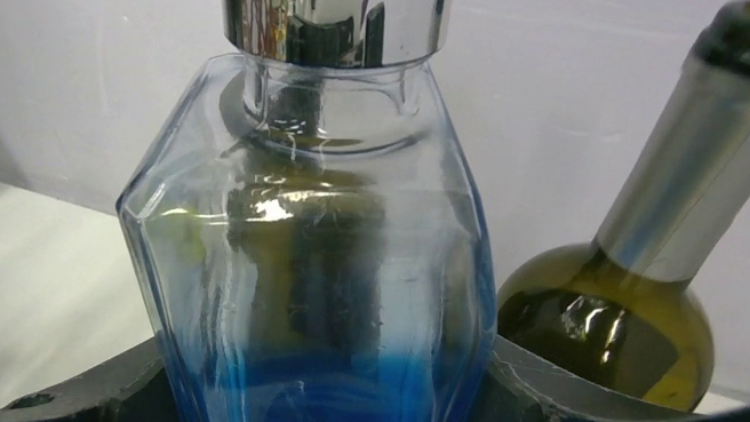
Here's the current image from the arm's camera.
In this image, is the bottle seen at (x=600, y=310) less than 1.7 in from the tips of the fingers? nope
